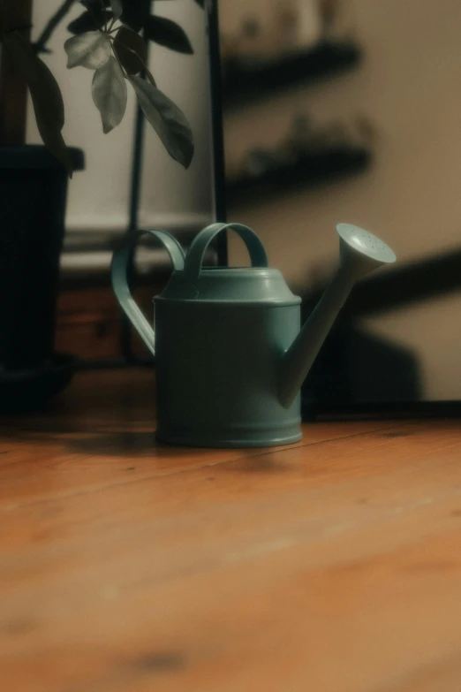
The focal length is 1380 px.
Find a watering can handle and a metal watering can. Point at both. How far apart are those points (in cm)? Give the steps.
Watering can handle: pixel (123, 281), depth ~ 165.7 cm
Metal watering can: pixel (236, 338), depth ~ 153.1 cm
Difference across the image ~ 15.1 cm
Depth difference = 165.7 - 153.1 = 12.6 cm
Distance = sqrt(difference across the image**2 + depth difference**2) = sqrt(15.1**2 + 12.6**2) = 19.7 cm
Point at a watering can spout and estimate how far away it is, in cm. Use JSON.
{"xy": [329, 305], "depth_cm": 149.9}
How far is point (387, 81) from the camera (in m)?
1.653
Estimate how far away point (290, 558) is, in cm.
121.4
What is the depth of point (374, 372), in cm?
169.6
